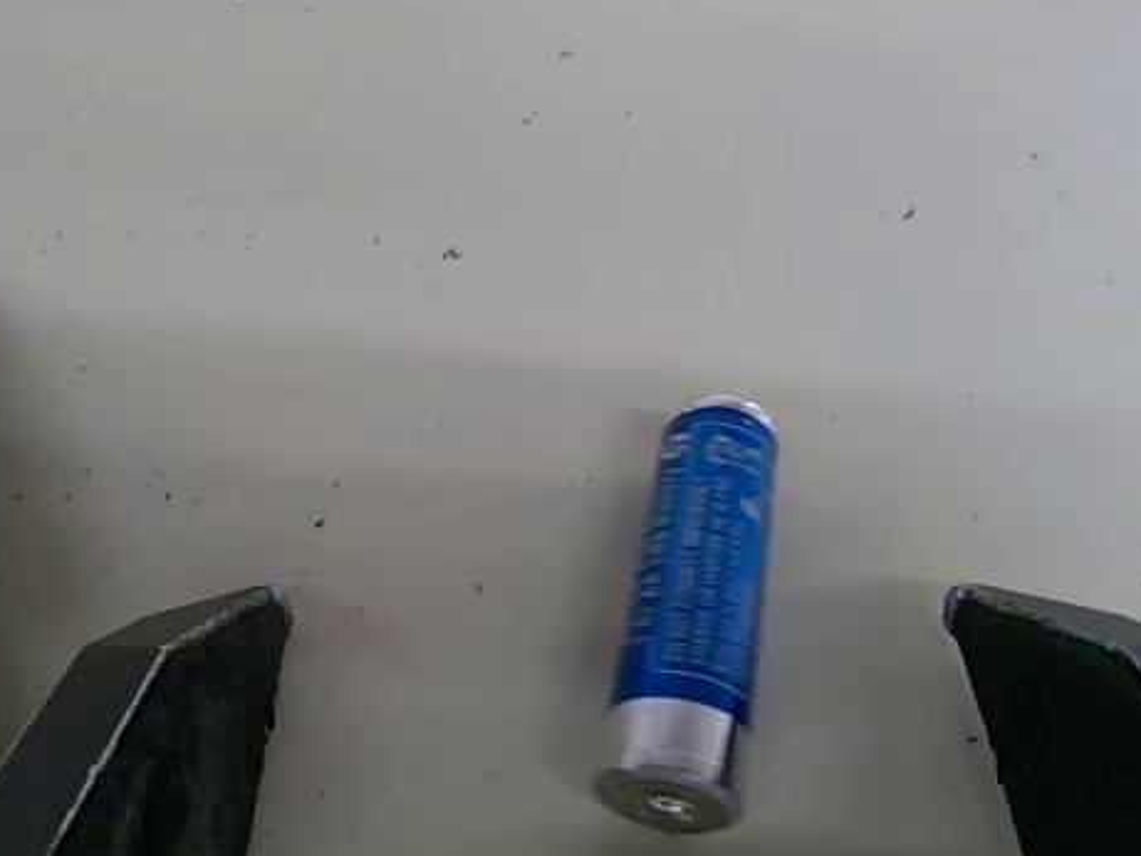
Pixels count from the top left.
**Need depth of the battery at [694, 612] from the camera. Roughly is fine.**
About 10 cm.

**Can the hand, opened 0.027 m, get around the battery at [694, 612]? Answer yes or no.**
Yes.

